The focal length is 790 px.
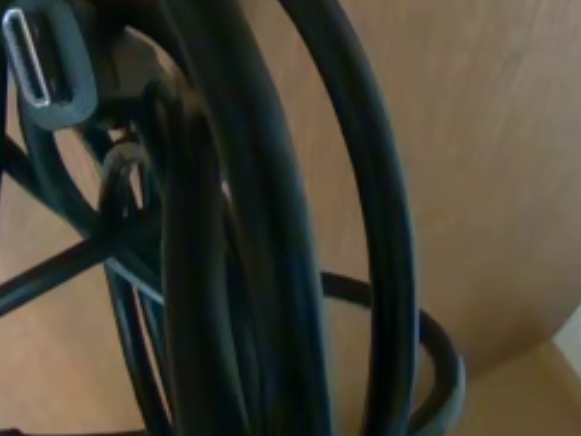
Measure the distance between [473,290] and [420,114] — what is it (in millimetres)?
307

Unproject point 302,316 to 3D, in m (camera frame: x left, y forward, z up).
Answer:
(-0.001, 0.079, -0.010)

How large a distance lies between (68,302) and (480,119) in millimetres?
217

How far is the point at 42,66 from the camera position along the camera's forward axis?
0.373ft

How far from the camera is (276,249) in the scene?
0.078 meters

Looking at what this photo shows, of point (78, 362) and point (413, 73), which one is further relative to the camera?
point (78, 362)

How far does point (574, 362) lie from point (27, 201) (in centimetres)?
81.8

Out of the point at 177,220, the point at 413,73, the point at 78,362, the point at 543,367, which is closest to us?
the point at 177,220

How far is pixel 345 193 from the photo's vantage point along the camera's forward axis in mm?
376

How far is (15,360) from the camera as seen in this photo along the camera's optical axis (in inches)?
14.53

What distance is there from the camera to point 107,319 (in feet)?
1.239

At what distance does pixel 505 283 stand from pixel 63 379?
0.387 metres

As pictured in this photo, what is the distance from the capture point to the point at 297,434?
7.7 cm

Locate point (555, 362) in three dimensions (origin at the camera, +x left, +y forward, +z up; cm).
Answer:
(-32.7, 96.5, -17.9)

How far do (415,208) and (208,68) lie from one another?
14.77 inches

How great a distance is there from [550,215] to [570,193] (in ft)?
0.087

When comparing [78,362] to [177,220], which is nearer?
[177,220]

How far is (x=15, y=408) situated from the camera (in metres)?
0.411

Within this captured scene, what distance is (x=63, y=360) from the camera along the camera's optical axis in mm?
392

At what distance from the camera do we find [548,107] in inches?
16.32

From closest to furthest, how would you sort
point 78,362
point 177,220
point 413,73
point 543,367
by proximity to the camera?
point 177,220
point 413,73
point 78,362
point 543,367

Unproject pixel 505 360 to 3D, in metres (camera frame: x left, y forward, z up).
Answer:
(-0.256, 0.935, -0.170)
